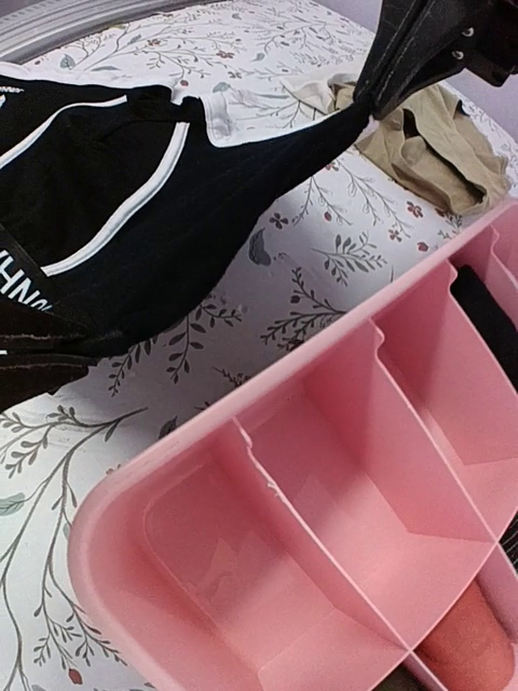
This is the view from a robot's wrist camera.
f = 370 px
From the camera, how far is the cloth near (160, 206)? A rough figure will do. It's 192 mm away.
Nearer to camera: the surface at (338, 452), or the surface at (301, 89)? The surface at (338, 452) is closest.
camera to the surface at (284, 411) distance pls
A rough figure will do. The depth is 180 mm.
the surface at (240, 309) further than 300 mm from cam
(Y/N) N
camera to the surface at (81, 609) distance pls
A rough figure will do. Its depth is about 128 mm.
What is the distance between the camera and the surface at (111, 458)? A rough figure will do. It's roughly 158 mm from the lens.
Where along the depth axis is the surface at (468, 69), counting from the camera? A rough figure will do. About 138 mm from the camera.
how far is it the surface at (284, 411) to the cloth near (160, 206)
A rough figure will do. It comes to 131 mm.
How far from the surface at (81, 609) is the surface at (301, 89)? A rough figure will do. Approximately 412 mm.
